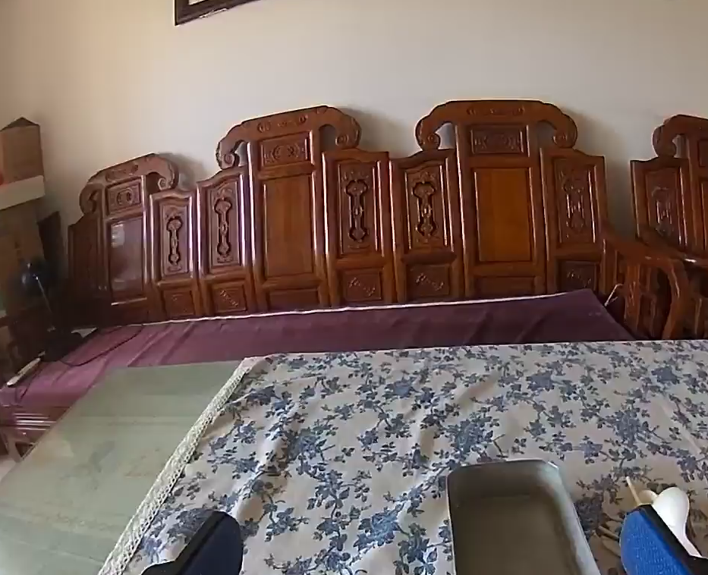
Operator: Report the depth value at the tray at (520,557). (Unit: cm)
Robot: 38.0 cm
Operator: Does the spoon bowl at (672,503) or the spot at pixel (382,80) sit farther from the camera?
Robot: The spot at pixel (382,80)
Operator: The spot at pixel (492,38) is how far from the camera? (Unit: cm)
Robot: 139.8 cm
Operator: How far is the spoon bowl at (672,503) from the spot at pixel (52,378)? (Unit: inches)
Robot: 65.0 in
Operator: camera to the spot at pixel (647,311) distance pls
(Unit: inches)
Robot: 39.6 in
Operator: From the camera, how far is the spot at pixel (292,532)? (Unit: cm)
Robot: 46.7 cm
